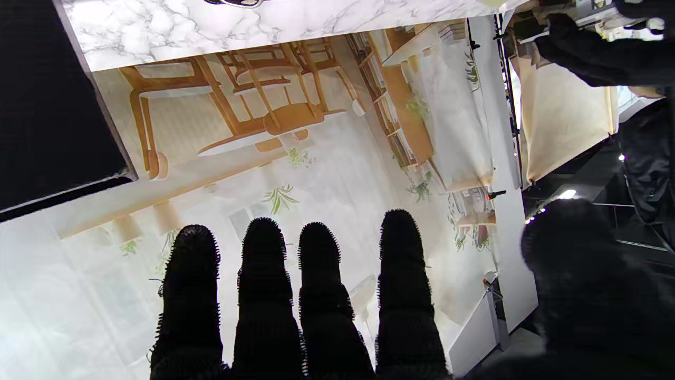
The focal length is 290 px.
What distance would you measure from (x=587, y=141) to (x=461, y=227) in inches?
80.22

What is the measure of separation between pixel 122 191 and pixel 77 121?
411 millimetres

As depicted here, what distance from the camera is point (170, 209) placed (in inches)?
19.10

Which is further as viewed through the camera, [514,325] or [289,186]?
[514,325]

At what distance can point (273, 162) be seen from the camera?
0.619m

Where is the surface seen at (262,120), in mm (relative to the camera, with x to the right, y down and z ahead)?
(-146, -156, 618)

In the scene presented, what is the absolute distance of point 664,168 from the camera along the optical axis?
70.4cm

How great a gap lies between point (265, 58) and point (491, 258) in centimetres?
120.7

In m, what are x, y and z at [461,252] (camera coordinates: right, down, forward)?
(0.490, 0.222, 1.077)

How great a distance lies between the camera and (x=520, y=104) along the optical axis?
198.5 cm

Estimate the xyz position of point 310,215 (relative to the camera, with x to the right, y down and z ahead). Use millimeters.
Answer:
(-45, 50, 651)

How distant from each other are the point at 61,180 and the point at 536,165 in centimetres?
260.5

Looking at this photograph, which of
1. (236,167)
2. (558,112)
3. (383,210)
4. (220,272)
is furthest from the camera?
(558,112)

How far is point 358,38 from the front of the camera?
88.6 cm

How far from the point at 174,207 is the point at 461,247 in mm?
977

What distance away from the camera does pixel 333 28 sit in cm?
47.8

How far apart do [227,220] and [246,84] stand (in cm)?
28.8

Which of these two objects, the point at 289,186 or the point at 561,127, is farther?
the point at 561,127

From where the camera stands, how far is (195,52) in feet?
1.283

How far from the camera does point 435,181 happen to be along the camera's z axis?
40.62 inches

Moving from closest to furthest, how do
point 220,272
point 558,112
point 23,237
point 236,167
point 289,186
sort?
point 23,237 < point 220,272 < point 236,167 < point 289,186 < point 558,112

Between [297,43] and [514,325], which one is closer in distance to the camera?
[297,43]

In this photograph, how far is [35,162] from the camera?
0.103 metres
